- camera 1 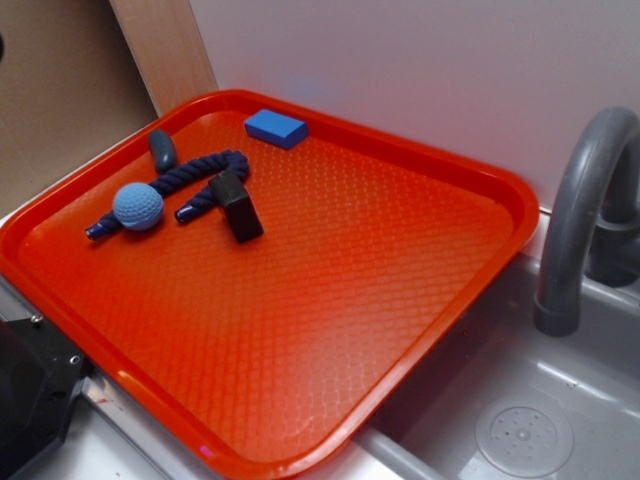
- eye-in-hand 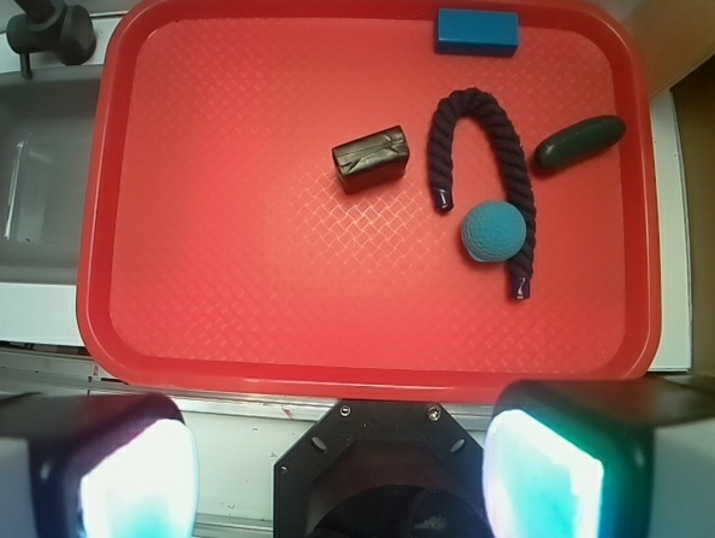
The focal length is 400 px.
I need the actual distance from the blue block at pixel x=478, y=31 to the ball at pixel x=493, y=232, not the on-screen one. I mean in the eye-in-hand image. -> about 16.1cm
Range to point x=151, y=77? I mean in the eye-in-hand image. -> about 29.6cm
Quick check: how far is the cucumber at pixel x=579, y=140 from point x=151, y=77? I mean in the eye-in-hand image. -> about 32.6cm
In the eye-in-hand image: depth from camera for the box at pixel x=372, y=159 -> about 25.8cm
